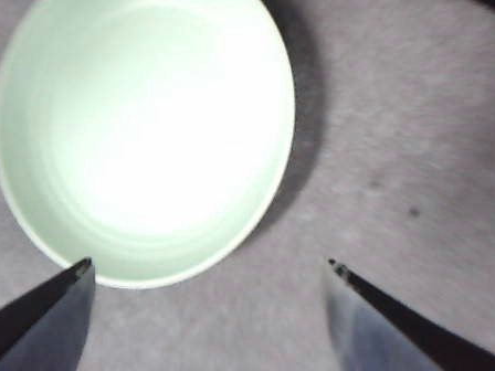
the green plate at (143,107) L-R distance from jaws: Left: 47 millimeters
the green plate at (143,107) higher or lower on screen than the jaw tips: Higher
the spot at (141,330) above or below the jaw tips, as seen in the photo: Below
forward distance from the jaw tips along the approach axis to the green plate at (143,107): 198 millimeters
